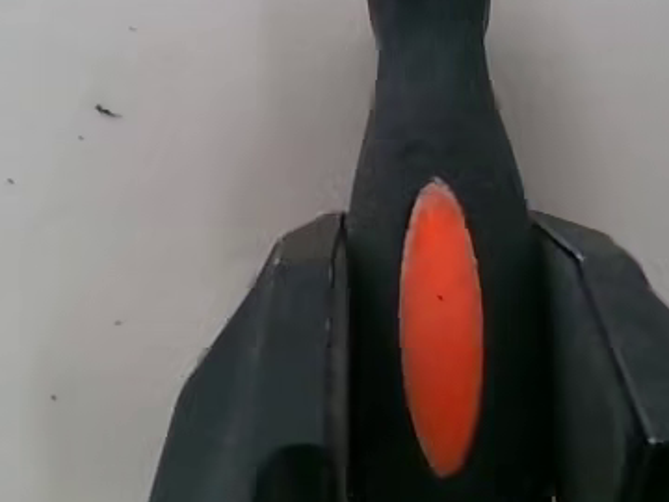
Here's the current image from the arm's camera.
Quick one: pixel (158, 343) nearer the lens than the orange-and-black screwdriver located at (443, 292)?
no

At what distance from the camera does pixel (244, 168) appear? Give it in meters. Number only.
0.106

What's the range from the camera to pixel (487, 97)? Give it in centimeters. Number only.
8.6

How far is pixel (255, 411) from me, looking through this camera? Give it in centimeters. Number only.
6.2

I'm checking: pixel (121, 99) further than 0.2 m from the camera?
no

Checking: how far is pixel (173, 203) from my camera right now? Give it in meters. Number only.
0.105

